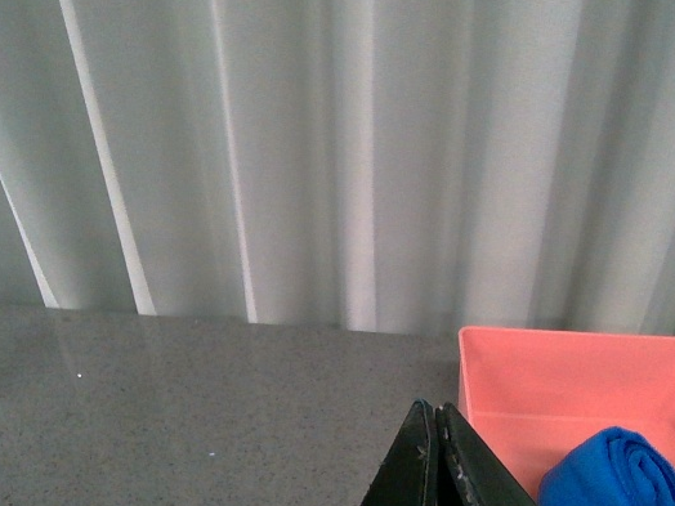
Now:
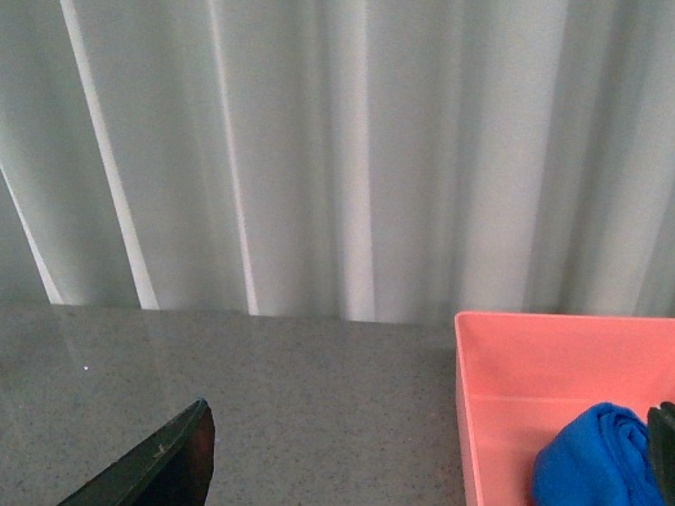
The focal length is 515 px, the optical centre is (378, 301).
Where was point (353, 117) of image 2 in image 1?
[358, 124]
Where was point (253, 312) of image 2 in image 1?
[252, 319]
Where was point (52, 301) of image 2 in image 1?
[47, 305]
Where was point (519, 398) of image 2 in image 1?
[524, 415]
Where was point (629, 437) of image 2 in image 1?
[639, 464]
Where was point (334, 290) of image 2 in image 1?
[335, 298]
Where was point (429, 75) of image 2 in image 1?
[436, 81]
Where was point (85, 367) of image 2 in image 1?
[79, 375]
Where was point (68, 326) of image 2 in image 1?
[63, 331]
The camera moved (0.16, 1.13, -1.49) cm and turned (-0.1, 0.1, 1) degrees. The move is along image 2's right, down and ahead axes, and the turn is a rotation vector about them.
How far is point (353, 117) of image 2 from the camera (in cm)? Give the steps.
Match in image 1: (358, 124)
Lens distortion: small
Corrected for the turn = (358, 124) rotated by (0.1, -0.1, -1) degrees = (354, 123)
Disparity in y = 123 - 117 = 6 px, too small to triangulate
Depth by eye ≈ 56.7 cm
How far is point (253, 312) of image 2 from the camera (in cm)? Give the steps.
Match in image 1: (252, 319)
Lens distortion: small
Corrected for the turn = (252, 319) rotated by (0.1, -0.1, -1) degrees = (251, 320)
Disparity in y = 320 - 312 = 8 px, too small to triangulate
Depth by eye ≈ 71.7 cm
